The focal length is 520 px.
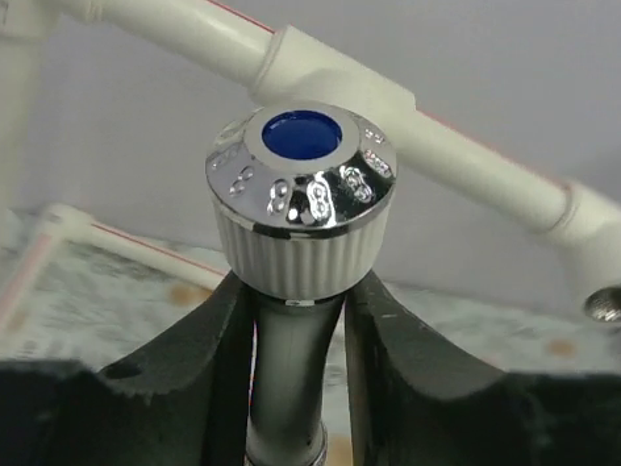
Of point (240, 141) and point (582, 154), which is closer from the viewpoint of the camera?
point (240, 141)

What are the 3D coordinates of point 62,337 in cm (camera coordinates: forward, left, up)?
(48.3, 23.2, -9.7)

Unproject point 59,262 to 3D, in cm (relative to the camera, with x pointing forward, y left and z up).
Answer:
(52.8, 25.7, -3.0)

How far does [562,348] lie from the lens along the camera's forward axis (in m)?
0.86

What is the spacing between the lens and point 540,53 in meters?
0.49

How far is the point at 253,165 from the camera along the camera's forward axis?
99mm

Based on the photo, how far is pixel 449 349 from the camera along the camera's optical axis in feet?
0.28

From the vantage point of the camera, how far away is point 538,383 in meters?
0.03

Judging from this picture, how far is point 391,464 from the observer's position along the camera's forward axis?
0.07 metres

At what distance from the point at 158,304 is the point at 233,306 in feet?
1.55

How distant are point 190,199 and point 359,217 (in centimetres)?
49.6

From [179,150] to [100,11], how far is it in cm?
34.4

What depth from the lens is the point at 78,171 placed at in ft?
1.70

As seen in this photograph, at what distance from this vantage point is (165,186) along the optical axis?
54.9 cm

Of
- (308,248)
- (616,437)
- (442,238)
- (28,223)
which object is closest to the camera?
(616,437)

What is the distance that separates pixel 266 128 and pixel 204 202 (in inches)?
18.96

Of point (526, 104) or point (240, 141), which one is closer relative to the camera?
point (240, 141)
